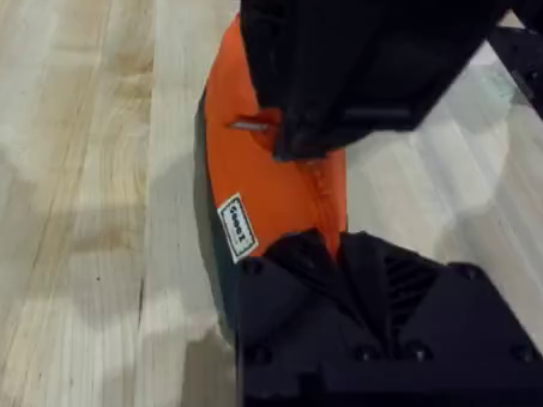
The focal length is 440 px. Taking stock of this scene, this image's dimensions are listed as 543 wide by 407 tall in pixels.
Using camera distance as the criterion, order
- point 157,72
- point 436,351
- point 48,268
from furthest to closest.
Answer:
1. point 157,72
2. point 48,268
3. point 436,351

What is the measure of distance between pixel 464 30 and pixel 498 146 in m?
0.359

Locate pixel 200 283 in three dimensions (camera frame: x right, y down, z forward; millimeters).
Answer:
(-45, 50, 272)

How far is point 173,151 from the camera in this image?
33.2 centimetres

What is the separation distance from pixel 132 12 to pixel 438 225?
0.347 m

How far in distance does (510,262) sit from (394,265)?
0.210 m

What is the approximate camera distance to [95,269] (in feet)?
0.855

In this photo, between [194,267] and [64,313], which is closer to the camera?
[64,313]

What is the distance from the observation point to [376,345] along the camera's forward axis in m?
0.131

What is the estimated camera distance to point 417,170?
0.379 metres

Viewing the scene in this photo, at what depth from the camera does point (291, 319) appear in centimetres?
13.7

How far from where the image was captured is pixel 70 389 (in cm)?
21.9

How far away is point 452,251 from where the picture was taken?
33.4 centimetres

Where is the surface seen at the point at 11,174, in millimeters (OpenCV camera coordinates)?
(-181, -20, 287)

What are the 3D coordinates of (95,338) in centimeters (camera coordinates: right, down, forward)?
(-9.9, 7.6, 23.7)

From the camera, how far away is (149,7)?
440mm

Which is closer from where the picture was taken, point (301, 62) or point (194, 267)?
point (301, 62)

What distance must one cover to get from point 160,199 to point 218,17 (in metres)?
0.246

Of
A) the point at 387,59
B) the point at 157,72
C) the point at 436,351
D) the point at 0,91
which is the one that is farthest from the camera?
the point at 157,72

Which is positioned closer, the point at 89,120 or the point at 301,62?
the point at 301,62

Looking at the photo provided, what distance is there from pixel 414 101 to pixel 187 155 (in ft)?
0.781

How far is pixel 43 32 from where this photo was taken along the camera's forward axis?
381 mm

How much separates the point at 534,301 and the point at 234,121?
0.249m
